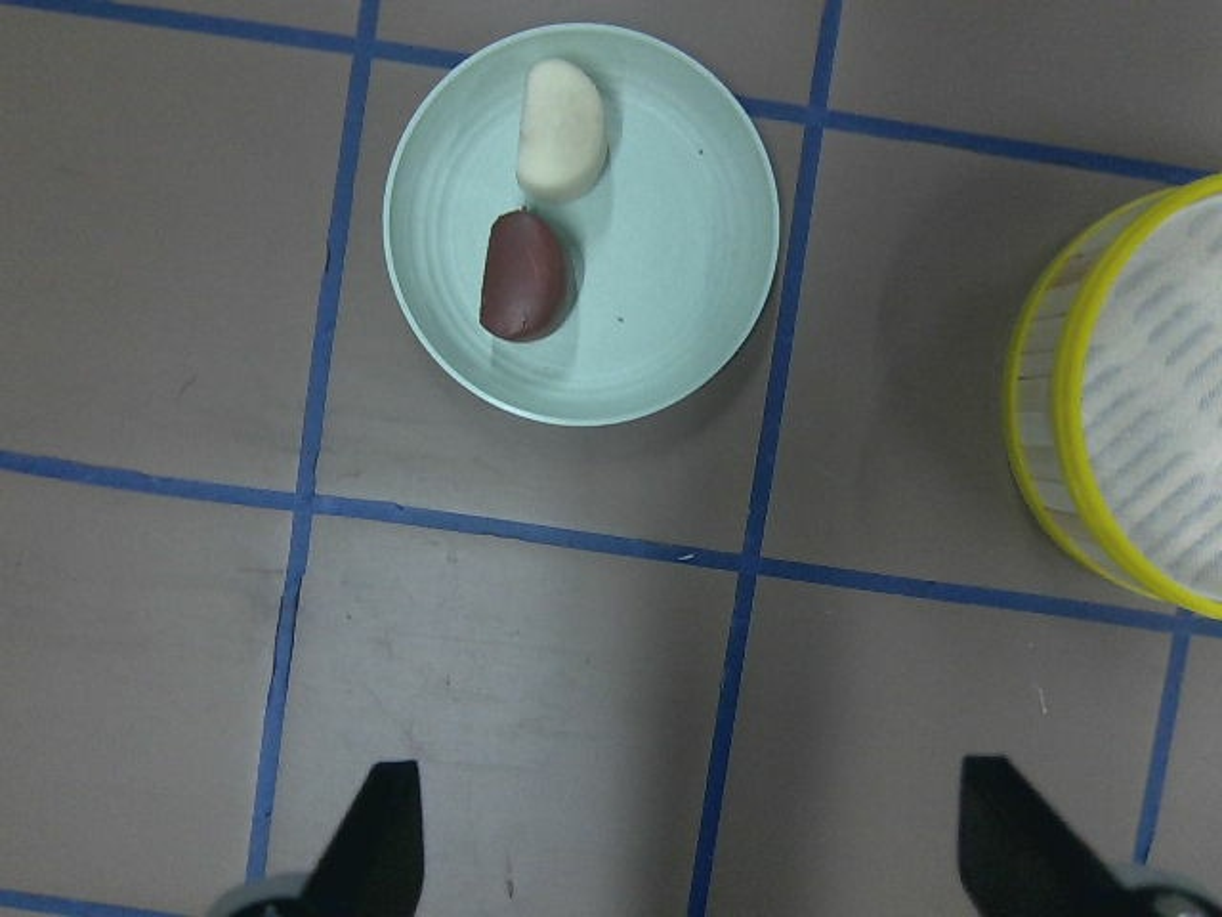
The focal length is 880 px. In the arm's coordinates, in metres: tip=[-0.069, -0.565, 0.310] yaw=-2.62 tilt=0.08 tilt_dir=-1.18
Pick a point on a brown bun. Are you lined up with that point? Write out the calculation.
Brown bun: pixel (526, 274)
Going straight down, the gripper lands at: (633, 552)
Offset right in the image ≈ -0.052 m
Offset up in the image ≈ 0.142 m
Image right, in the arm's axes = (cos(yaw), sin(yaw)) = (cos(-2.62), sin(-2.62)) = (-0.867, -0.498)
Image up, in the arm's axes = (-sin(yaw), cos(yaw)) = (0.498, -0.867)
Move = offset right · image right + offset up · image up = -0.052 · (-0.867, -0.498) + 0.142 · (0.498, -0.867) = (0.116, -0.097) m
Goal = tip + move = (-0.069, -0.565) + (0.116, -0.097) = (0.047, -0.662) m
Length of the move = √(0.116² + (-0.097)²) = 0.151 m
Lined up (within 0.02 m)? 0.151 ≥ 0.02, so no
